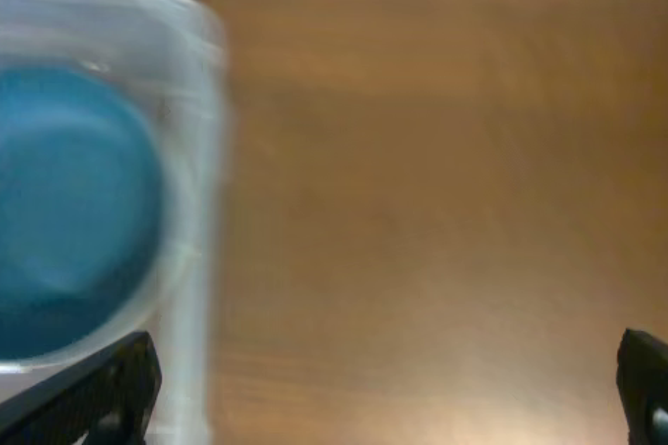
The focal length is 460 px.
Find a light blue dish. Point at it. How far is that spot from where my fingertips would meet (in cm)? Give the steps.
Where the fingertips would meet: pixel (376, 357), depth ≈ 9.5 cm
Light blue dish: pixel (48, 186), depth ≈ 35.5 cm
Forward = object depth - fingertip depth = 35.5 - 9.5 = 26.0 cm
Right of the fingertips ≈ -25.8 cm
Down from the fingertips ≈ -3.8 cm
Total distance = sqrt(forward^2 + right^2 + down^2) = sqrt(26.0^2 + (-25.8)^2 + (-3.8)^2) = 36.8 cm
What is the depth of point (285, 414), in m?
0.38
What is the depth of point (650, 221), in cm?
42.1
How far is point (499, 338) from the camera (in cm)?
39.7
